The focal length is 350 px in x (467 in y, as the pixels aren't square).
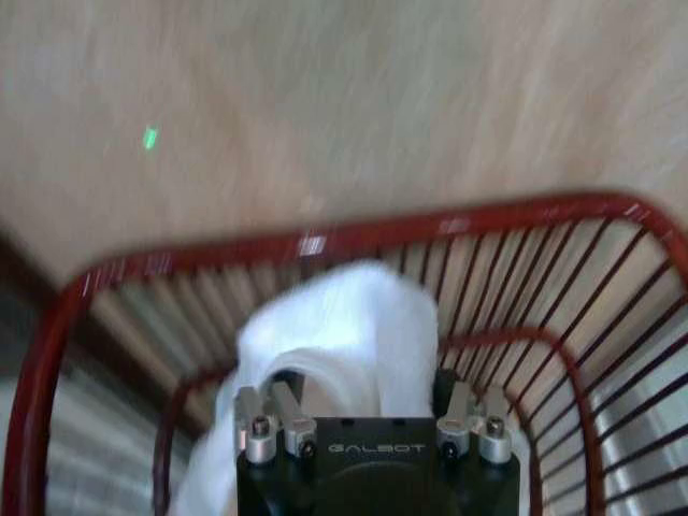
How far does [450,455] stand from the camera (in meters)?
0.123

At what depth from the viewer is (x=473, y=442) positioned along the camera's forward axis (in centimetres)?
12.8

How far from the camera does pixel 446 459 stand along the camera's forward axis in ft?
0.401
